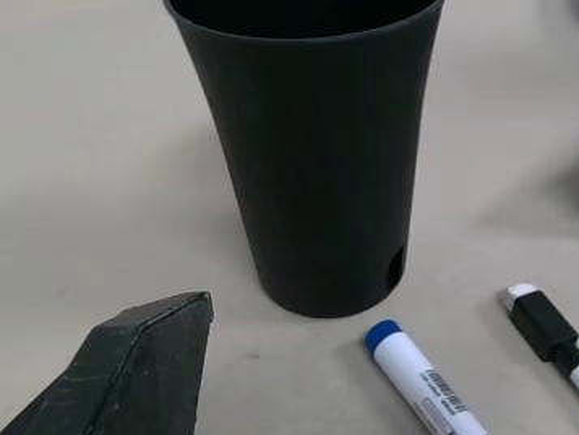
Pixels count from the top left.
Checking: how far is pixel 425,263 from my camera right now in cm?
Roughly 25.1 centimetres.
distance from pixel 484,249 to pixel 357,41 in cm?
Roughly 13.1 centimetres.
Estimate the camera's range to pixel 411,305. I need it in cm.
Roughly 23.7 centimetres.
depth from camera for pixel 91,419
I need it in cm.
Roughly 6.6 centimetres.
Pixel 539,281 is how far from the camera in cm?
Roughly 24.0 centimetres.
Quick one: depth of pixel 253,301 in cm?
Roughly 24.7 centimetres.
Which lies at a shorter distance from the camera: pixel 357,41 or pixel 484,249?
Pixel 357,41.
